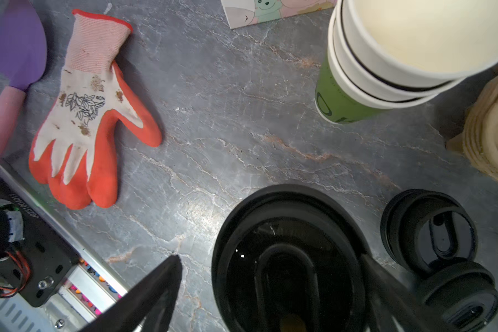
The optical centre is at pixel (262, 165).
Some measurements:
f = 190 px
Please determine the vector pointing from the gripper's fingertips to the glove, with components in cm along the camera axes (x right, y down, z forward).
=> (-21.8, -10.1, 12.4)
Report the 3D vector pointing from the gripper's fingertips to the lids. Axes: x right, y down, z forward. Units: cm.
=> (16.2, 1.4, 9.3)
